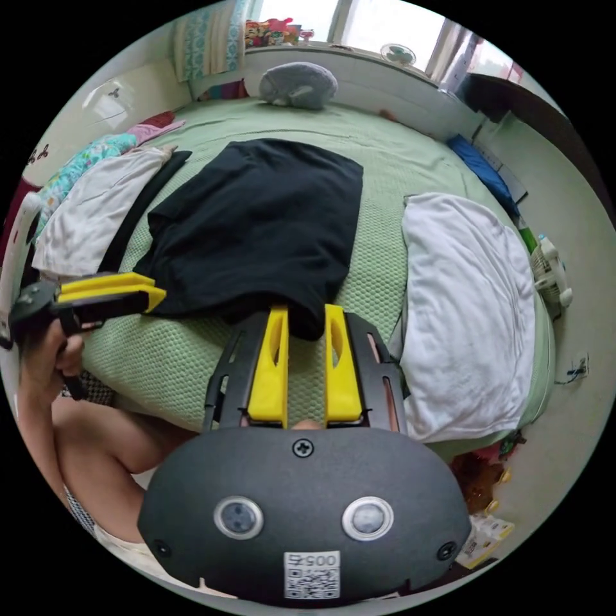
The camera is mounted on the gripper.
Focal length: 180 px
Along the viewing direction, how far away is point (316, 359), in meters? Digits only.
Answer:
0.191
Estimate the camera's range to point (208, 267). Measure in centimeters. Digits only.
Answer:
20.0
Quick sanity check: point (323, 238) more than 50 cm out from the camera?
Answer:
Nope
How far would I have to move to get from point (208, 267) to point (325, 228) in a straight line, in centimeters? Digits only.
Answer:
16.1
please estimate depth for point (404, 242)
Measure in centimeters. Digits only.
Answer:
24.6
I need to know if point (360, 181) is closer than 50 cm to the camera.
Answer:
Yep
